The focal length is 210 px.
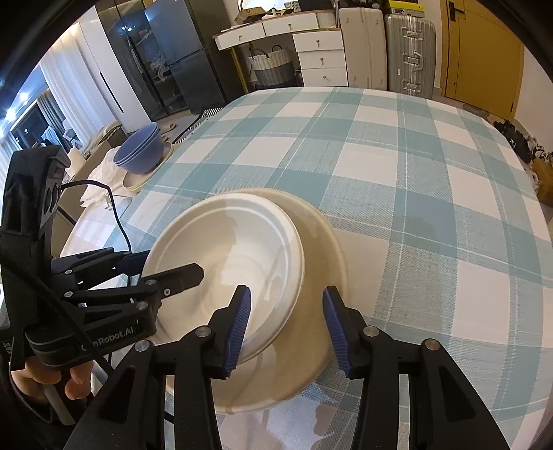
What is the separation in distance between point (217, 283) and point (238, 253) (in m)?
0.036

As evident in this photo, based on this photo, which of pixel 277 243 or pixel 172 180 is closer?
pixel 277 243

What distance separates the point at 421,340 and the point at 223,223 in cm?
20.6

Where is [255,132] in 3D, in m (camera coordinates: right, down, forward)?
(-0.055, -0.191, 0.346)

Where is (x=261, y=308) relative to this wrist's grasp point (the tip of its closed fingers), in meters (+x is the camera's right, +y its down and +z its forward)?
(-0.021, 0.020, 0.037)

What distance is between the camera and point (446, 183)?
0.683ft

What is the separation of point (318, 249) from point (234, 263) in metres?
0.083

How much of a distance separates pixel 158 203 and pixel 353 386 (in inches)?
14.47

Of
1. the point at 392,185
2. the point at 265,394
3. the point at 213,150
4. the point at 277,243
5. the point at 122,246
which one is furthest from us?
the point at 213,150

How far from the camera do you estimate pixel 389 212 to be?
20.4 centimetres

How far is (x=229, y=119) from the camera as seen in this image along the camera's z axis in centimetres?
41.6

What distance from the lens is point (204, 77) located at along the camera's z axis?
4.800ft

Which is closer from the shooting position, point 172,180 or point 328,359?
point 328,359

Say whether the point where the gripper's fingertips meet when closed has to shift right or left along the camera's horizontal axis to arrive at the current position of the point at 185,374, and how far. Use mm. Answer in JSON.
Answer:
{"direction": "left", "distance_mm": 33}

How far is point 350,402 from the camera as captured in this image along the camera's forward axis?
123mm

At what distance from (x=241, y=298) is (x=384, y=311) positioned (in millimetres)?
122

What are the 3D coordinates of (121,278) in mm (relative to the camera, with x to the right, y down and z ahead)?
(-240, 58, 239)

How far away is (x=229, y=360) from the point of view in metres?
0.066

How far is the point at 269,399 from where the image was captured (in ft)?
0.336

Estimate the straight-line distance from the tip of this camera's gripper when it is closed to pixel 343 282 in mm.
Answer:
39

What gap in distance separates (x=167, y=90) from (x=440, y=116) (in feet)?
9.048

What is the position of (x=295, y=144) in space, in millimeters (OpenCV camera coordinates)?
(14, -141, 295)

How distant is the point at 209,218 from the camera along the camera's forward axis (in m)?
0.191

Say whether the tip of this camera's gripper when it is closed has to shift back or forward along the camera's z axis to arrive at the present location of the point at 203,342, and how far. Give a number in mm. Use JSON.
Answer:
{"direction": "back", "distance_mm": 61}

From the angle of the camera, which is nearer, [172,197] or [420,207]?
[420,207]

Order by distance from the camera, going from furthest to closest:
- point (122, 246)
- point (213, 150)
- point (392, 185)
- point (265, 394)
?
point (213, 150), point (122, 246), point (392, 185), point (265, 394)

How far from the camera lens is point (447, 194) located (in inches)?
7.89
